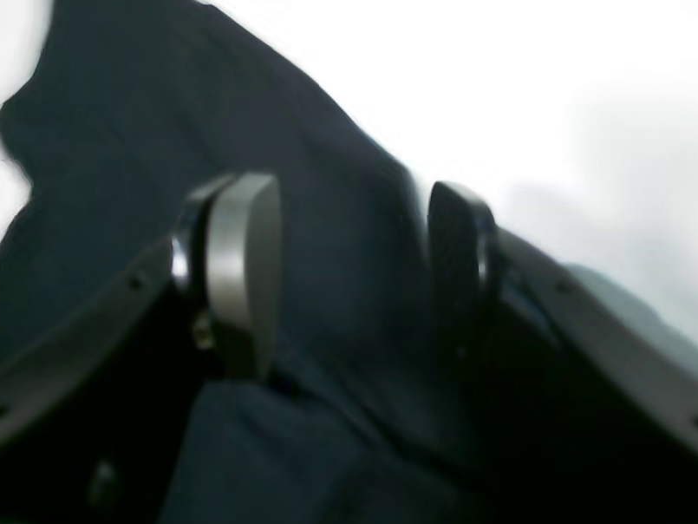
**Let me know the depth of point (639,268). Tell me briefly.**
Its depth is about 16.9 cm.

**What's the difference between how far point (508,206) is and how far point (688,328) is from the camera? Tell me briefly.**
Roughly 3.0 cm.

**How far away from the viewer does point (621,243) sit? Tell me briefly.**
About 17.2 cm from the camera.

